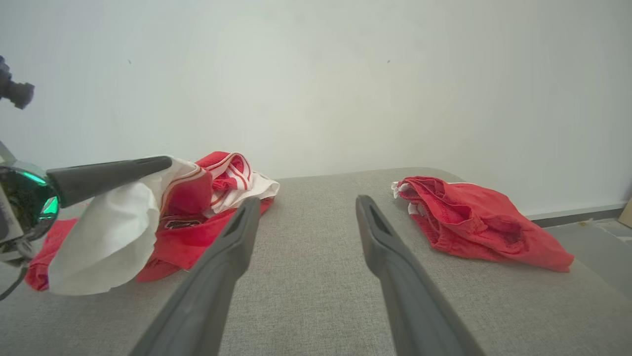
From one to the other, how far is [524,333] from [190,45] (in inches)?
27.41

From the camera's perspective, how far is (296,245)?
29.2 cm

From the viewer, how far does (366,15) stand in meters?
0.504

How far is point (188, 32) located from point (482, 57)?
662 mm

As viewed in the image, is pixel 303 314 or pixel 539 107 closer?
pixel 303 314

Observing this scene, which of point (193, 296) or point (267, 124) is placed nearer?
point (193, 296)

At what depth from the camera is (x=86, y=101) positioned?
0.529 m

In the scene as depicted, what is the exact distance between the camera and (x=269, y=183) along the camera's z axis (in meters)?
0.355

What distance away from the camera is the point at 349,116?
0.591 m

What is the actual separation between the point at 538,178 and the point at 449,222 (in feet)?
2.347

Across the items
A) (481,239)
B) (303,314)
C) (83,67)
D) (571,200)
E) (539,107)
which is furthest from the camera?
(571,200)

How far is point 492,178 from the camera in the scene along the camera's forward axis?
701 millimetres

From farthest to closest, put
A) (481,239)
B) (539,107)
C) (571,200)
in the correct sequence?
(571,200)
(539,107)
(481,239)

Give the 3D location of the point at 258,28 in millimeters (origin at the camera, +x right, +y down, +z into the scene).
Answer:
(-124, -349, 500)

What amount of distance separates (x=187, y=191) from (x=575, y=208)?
3.786 ft

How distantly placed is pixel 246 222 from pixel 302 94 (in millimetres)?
528

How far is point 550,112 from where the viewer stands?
2.039ft

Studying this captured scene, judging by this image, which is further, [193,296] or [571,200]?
[571,200]

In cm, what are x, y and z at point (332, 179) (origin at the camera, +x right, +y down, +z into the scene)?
(2.8, -3.0, 46.8)

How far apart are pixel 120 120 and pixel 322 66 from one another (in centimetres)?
49.1

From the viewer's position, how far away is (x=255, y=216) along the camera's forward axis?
0.102 m

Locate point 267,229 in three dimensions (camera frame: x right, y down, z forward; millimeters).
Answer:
(-67, 47, 322)

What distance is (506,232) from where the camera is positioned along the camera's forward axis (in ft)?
0.839
